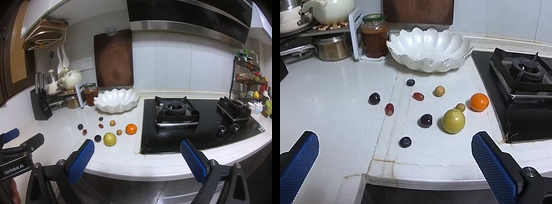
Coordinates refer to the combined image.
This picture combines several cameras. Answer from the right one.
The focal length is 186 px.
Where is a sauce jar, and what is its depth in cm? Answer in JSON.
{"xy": [374, 39], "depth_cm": 60.7}
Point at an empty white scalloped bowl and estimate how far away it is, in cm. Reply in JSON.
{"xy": [428, 51], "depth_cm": 67.3}
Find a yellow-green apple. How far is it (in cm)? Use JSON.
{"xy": [454, 121], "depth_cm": 33.3}
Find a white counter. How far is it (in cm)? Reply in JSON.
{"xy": [324, 92], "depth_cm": 49.4}
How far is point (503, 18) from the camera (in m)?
0.63
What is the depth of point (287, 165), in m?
0.07
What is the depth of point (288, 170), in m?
0.07
